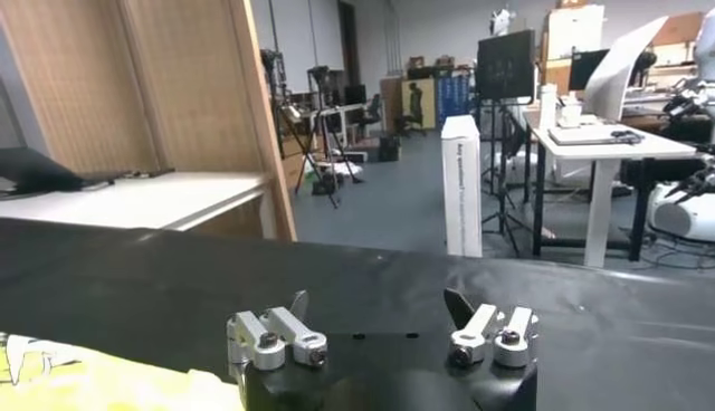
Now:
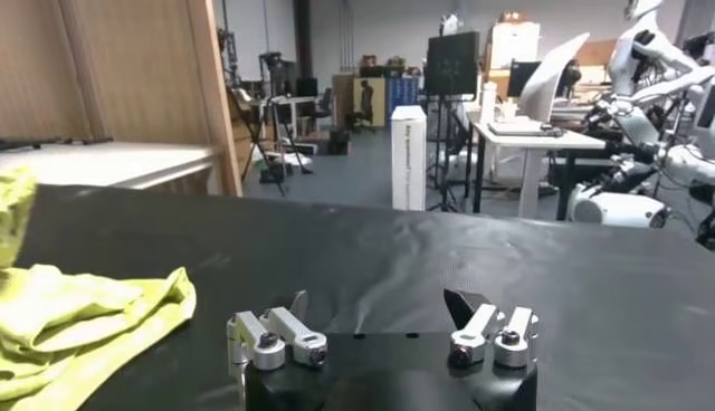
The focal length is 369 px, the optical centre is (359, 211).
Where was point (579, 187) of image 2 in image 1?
[660, 187]
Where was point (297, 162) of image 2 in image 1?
[348, 172]
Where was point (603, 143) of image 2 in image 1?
[692, 149]
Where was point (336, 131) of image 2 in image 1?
[386, 137]
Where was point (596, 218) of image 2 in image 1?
[682, 222]
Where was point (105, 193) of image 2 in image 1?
[165, 238]
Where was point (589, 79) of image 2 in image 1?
[667, 60]
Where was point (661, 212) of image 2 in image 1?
out of view
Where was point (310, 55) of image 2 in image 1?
[357, 61]
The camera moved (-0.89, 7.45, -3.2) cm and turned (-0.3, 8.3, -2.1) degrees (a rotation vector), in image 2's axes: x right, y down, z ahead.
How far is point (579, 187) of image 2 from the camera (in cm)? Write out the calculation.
Same point in image 1: (660, 187)
Lens distortion: small
Without the rotation = (660, 187) rotated by (0.3, -8.3, 2.1) degrees = (581, 197)
Parallax in y = 197 - 187 = 10 px
Pixels from centre = 197 - 211 = -14 px
Depth = (focal length * move down - pixels from centre * move ahead) / parallax = (369 * 7.45 - (-14) * (-3.2)) / 10 = (2749.05 - 44.8) / 10 = 2704.25 / 10 = 270.4 cm
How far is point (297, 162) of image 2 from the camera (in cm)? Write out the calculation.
Same point in image 1: (348, 172)
Lens distortion: small
Without the rotation = (348, 172) rotated by (0.3, -8.3, 2.1) degrees = (295, 168)
Parallax in y = 168 - 162 = 6 px, too small to triangulate
Depth by eye ~ 444.8 cm
